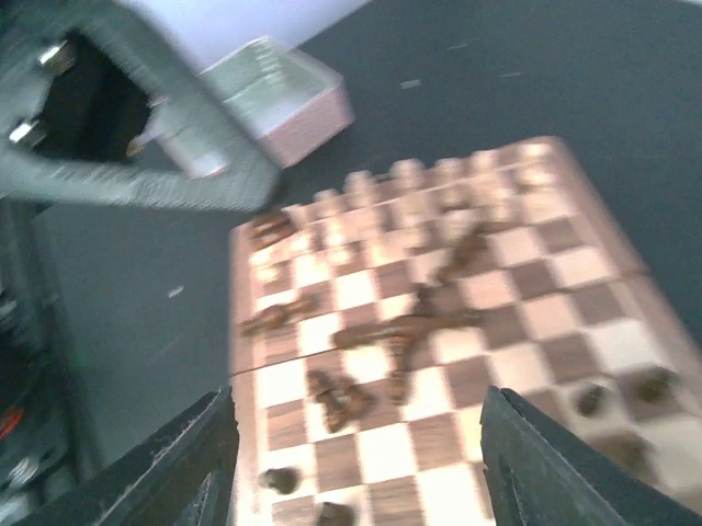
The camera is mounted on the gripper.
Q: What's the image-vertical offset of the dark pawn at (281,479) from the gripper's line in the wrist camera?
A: Looks like 15.3 centimetres down.
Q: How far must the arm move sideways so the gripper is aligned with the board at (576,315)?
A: Approximately 14.2 centimetres right.
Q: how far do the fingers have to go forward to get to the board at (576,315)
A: Roughly 16.4 centimetres.
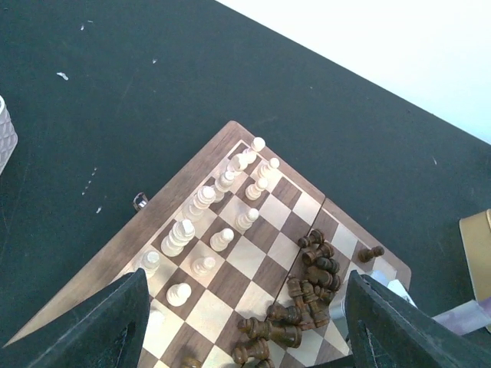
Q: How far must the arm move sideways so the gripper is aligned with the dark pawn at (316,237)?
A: Approximately 6.8 centimetres right.
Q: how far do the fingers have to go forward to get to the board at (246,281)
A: Roughly 13.3 centimetres.
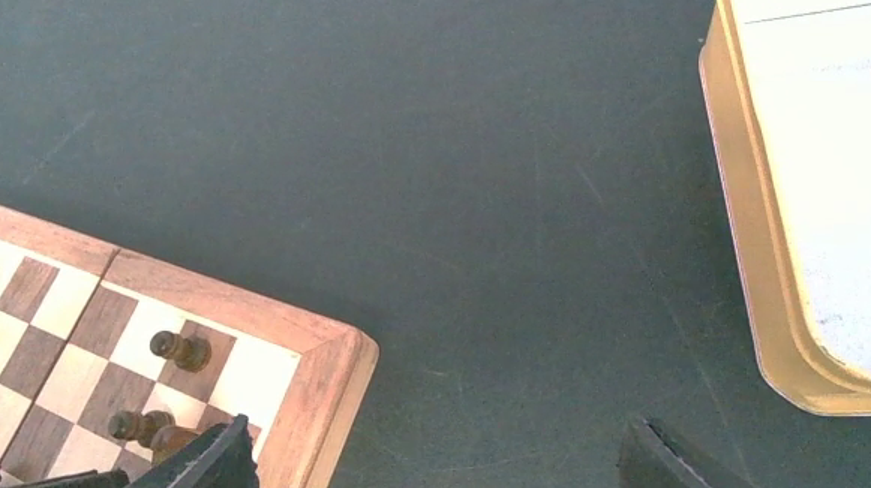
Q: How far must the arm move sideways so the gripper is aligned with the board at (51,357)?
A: Approximately 18.4 centimetres left.
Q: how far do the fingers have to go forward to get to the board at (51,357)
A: Roughly 15.6 centimetres.
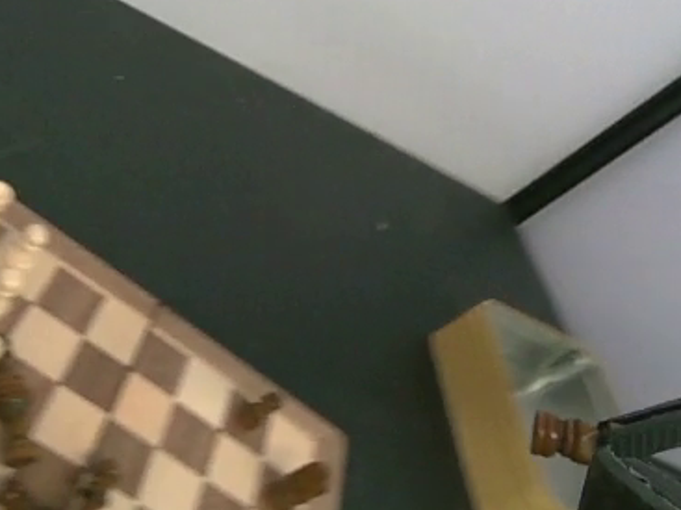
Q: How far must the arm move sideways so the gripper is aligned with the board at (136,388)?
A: Approximately 6.9 centimetres left.
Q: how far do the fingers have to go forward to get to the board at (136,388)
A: Roughly 22.3 centimetres.
